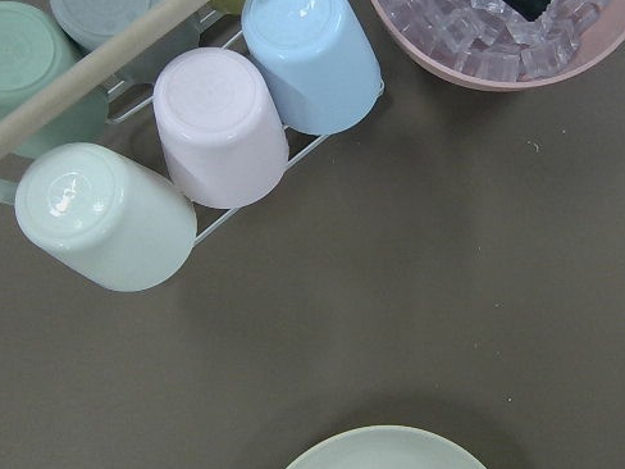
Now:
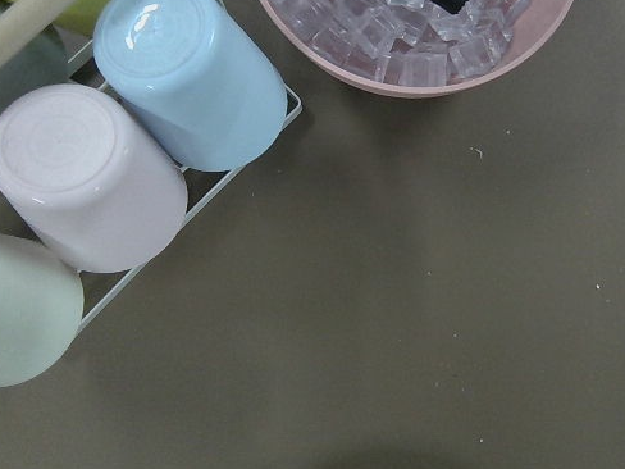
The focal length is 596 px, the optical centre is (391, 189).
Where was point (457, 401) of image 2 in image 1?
[492, 362]
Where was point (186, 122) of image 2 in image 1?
[305, 89]
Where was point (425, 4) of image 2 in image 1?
[505, 10]
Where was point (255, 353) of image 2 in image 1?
[321, 297]
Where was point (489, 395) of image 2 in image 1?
[521, 361]
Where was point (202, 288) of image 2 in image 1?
[282, 237]
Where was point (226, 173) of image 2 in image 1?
[316, 138]
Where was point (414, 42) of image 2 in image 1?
[491, 43]
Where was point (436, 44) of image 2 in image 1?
[509, 46]
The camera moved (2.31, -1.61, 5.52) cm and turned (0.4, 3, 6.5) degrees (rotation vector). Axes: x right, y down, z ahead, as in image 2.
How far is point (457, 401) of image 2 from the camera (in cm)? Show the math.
Same point in image 1: (492, 362)
Lens distortion: small
Without the rotation = (492, 362) rotated by (-0.4, -3, -6.5) degrees = (479, 354)
Disparity in y = 354 - 401 = -47 px
Pixels from centre = 354 - 189 = 165 px
Depth = (focal length · move down - pixels from centre · move ahead) / disparity = (596 · (-1.61) - 165 · 5.52) / (-47) = (-959.56 - 910.8) / (-47) = -1870.36 / (-47) = 39.8 cm
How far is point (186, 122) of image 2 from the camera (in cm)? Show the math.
Same point in image 1: (305, 89)
Lens distortion: small
Without the rotation = (305, 89) rotated by (-0.4, -3, -6.5) degrees = (262, 105)
Disparity in x = 262 - 186 = 76 px
Pixels from centre = 262 - 391 = -129 px
Depth = (focal length · move right - pixels from centre · move ahead) / disparity = (596 · 2.31 - (-129) · 5.52) / 76 = (1376.76 - (-712.08)) / 76 = 2088.84 / 76 = 27.5 cm
